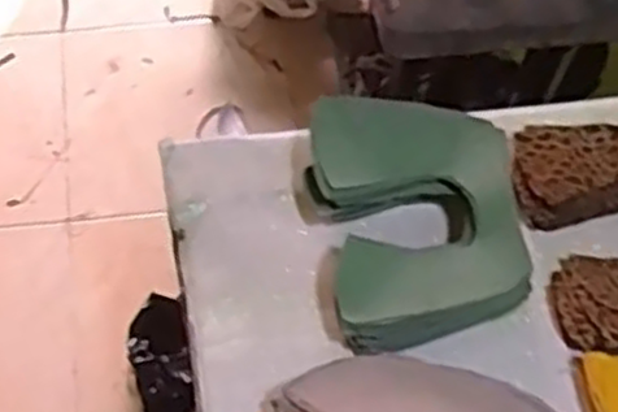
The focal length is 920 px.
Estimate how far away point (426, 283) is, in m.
0.596
